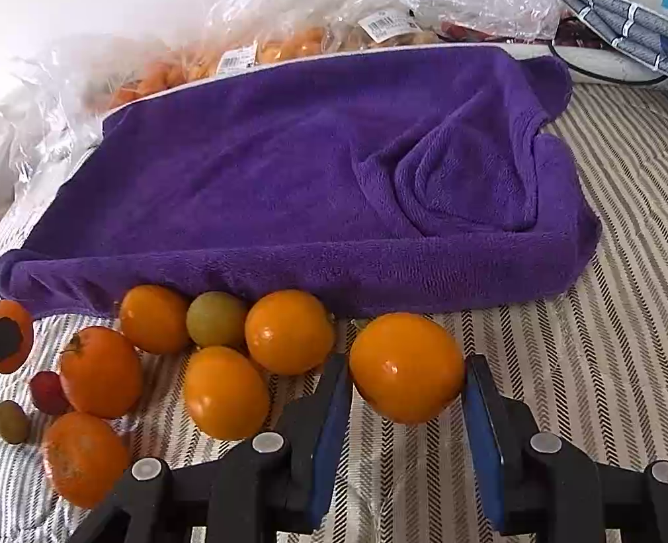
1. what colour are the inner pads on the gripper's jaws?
blue
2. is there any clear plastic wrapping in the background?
yes, along the top
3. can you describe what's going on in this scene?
a black gripper has a round orange fruit between its jaws, above a striped fabric surface. more orange fruits and a few smaller green and dark red ones sit to the left, in front of a spread-out purple towel. clear plastic bags, some with orange items inside, are at the back.
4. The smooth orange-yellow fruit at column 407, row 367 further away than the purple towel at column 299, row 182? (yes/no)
no
